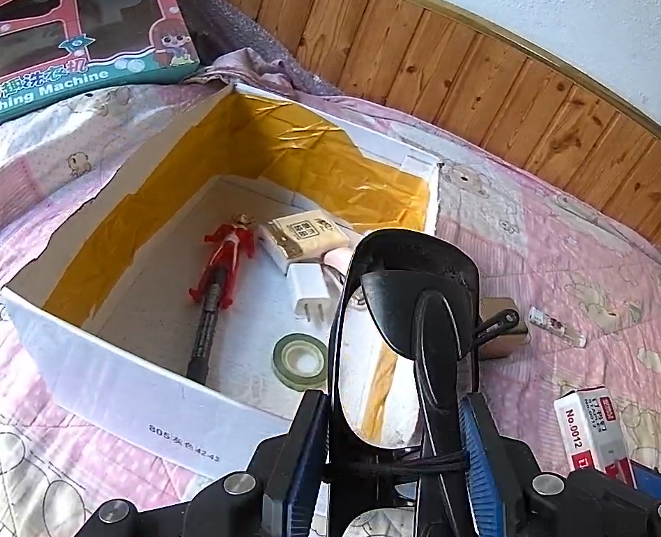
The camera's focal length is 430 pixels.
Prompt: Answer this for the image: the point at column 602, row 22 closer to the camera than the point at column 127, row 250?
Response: No

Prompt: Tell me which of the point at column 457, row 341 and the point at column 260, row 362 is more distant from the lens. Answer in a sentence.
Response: Of the point at column 457, row 341 and the point at column 260, row 362, the camera is farther from the point at column 260, row 362.

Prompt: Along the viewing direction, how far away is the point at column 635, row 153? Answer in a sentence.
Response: In camera coordinates, the point at column 635, row 153 has a depth of 0.609 meters.

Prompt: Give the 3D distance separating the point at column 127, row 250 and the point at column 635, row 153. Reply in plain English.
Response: Straight-line distance, the point at column 127, row 250 to the point at column 635, row 153: 0.787 meters.

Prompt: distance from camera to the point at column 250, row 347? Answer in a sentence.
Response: Seen from the camera, the point at column 250, row 347 lies at a depth of 0.338 meters.

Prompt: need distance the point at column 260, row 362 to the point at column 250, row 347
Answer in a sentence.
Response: The point at column 260, row 362 and the point at column 250, row 347 are 0.015 meters apart.

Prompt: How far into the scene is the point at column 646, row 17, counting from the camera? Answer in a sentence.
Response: The camera is separated from the point at column 646, row 17 by 0.465 meters.

